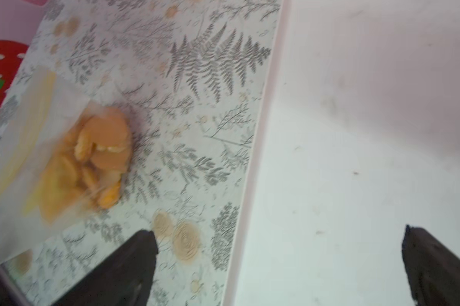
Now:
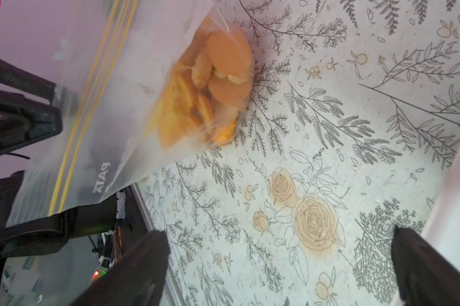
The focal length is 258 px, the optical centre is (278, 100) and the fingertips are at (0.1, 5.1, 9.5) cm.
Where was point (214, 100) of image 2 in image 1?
[98, 169]
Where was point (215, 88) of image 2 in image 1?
[97, 159]
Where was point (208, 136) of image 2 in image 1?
[94, 200]
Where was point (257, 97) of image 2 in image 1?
[137, 159]
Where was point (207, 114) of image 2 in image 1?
[91, 181]
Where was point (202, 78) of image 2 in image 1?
[85, 154]
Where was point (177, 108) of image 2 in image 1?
[61, 184]
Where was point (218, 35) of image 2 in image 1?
[96, 118]
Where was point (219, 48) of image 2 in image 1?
[97, 128]
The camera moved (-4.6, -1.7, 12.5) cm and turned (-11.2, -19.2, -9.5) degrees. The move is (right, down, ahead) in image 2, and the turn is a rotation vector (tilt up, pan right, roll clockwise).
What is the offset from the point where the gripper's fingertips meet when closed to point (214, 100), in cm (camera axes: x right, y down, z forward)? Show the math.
Match in image 1: (98, 169)
Lens distortion: small, but non-square pixels can throw off triangulation
Depth ≈ 24.4 cm
Right of the camera = (x - centre x) · depth / focal length = (214 - 278) · 24.4 / 258 = -6.1 cm
Down from the camera = (y - centre y) · depth / focal length = (100 - 100) · 24.4 / 258 = 0.0 cm
Offset = (right, down, depth) - fingertips = (-6.1, 0.0, 24.4) - (0.1, 5.1, 9.5) = (-6.2, -5.1, 14.9) cm
Between the fingers? no
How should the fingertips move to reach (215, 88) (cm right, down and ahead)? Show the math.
Match in image 1: (97, 159)
Lens distortion: small
Without the rotation = (97, 159) rotated by (11.2, 19.2, 9.5) degrees = (204, 83)
Parallax in x = 204 - 215 = -11 px
Pixels from centre = 204 - 278 = -74 px
Depth = (focal length · move right - pixels from centre · move ahead) / parallax = (258 · (-4.6) - (-74) · 12.5) / (-11) = (-1186.8 - (-925)) / (-11) = -261.8 / (-11) = 23.8 cm
Right of the camera = (x - centre x) · depth / focal length = (215 - 278) · 23.8 / 258 = -5.8 cm
Down from the camera = (y - centre y) · depth / focal length = (88 - 100) · 23.8 / 258 = -1.1 cm
Offset = (right, down, depth) - fingertips = (-5.8, -1.1, 23.8) - (0.1, 5.1, 9.5) = (-5.9, -6.2, 14.3) cm
Between the fingers? no
